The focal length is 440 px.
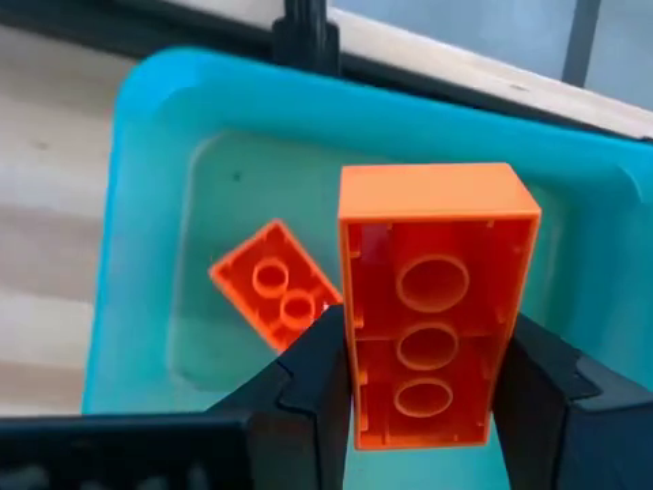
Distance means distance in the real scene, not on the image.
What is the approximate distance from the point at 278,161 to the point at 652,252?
15.3 cm

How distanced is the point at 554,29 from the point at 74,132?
1210 millimetres

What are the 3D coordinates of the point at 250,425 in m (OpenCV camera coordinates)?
(-0.007, 0.016, 0.041)

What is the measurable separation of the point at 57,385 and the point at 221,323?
0.225 feet

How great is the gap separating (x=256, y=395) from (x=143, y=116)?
97mm

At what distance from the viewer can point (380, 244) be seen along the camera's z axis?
0.252ft

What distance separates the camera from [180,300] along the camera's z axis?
0.188 metres

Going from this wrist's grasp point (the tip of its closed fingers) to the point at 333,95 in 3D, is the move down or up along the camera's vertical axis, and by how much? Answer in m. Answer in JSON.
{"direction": "up", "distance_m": 0.063}

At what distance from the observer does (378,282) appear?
8.0 cm

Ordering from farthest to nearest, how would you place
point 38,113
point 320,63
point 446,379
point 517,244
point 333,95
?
point 38,113
point 320,63
point 333,95
point 446,379
point 517,244

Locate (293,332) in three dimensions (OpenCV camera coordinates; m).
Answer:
(-0.012, 0.034, 0.171)

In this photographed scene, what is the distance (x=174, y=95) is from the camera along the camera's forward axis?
0.138m

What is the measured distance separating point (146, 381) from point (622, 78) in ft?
4.400

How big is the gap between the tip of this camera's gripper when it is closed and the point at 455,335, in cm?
2.6

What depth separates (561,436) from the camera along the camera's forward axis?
0.059m

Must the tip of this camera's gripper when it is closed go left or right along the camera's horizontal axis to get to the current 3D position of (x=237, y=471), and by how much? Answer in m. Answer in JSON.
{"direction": "left", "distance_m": 0.030}

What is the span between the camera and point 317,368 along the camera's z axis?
0.240 ft

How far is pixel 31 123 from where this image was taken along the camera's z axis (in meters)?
0.183

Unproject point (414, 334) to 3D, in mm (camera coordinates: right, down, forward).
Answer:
(18, 18, 86)

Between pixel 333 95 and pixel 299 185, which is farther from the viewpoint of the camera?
pixel 299 185

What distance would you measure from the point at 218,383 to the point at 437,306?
14.1cm

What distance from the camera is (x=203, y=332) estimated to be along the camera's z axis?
19.1cm

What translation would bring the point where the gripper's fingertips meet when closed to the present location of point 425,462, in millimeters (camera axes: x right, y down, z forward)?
(25, 86, 101)

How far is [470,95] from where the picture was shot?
0.614 ft

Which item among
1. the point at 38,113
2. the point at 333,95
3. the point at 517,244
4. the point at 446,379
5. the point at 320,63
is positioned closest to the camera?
the point at 517,244

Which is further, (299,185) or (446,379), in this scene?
(299,185)
